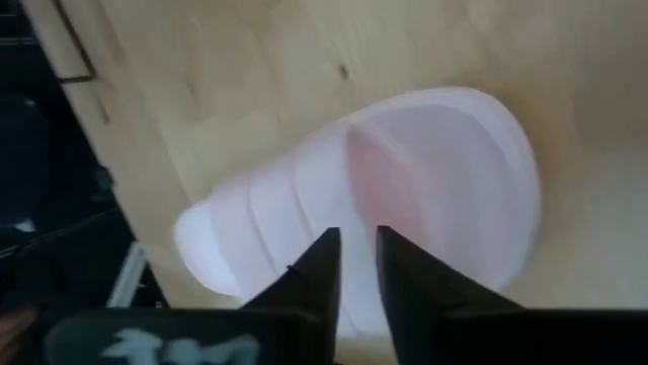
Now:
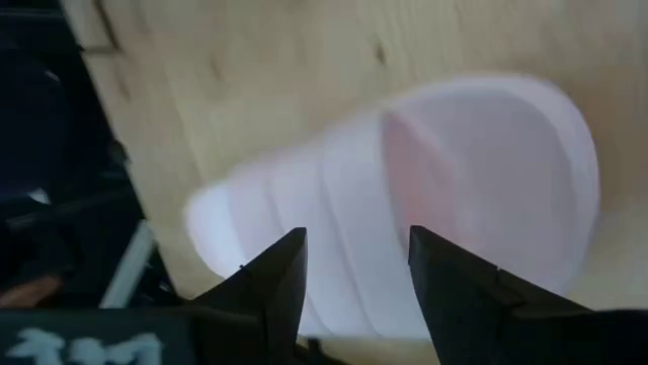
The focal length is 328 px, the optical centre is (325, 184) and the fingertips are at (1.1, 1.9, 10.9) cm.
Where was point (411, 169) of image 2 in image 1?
[380, 177]
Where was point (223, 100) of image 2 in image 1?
[201, 120]
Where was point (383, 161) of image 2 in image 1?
[350, 170]
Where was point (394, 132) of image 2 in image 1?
[359, 143]
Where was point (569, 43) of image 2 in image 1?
[505, 57]
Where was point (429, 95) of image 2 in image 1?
[390, 109]
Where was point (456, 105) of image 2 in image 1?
[411, 118]
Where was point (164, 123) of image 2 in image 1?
[146, 145]
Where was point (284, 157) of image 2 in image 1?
[262, 172]
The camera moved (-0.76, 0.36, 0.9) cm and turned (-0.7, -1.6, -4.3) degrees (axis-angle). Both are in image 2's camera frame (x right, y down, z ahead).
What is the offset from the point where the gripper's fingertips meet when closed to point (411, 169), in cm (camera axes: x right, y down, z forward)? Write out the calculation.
Same point in image 1: (380, 177)
Lens distortion: small
Without the rotation = (380, 177) rotated by (0.7, 1.6, 4.3) degrees = (390, 177)
Parallax in x = 390 - 411 = -21 px
Pixels from centre = 390 - 325 = 65 px
Depth = (focal length × move right - pixels from centre × move ahead) / parallax = (328 × (-0.76) - 65 × 0.9) / (-21) = (-249.28 - 58.5) / (-21) = -307.78 / (-21) = 14.7 cm
Right of the camera = (x - centre x) × depth / focal length = (411 - 325) × 14.7 / 328 = 3.9 cm
Down from the camera = (y - centre y) × depth / focal length = (169 - 184) × 14.7 / 328 = -0.7 cm
Offset = (right, down, depth) - fingertips = (3.9, -0.7, 14.7) - (1.1, 1.9, 10.9) = (2.8, -2.6, 3.8) cm
Would the fingertips close on that exact spot? no
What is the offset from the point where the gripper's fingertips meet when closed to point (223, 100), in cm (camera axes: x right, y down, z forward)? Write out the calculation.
Same point in image 1: (201, 120)
Lens distortion: small
Without the rotation = (201, 120) rotated by (0.7, 1.6, 4.3) degrees = (216, 108)
Parallax in y = 108 - 100 = 8 px, too small to triangulate
Depth by eye ≈ 23.1 cm
Right of the camera = (x - centre x) × depth / focal length = (223 - 325) × 23.1 / 328 = -7.2 cm
Down from the camera = (y - centre y) × depth / focal length = (100 - 184) × 23.1 / 328 = -5.9 cm
Offset = (right, down, depth) - fingertips = (-7.2, -5.9, 23.1) - (1.1, 1.9, 10.9) = (-8.3, -7.8, 12.2) cm
Would the fingertips close on that exact spot? no
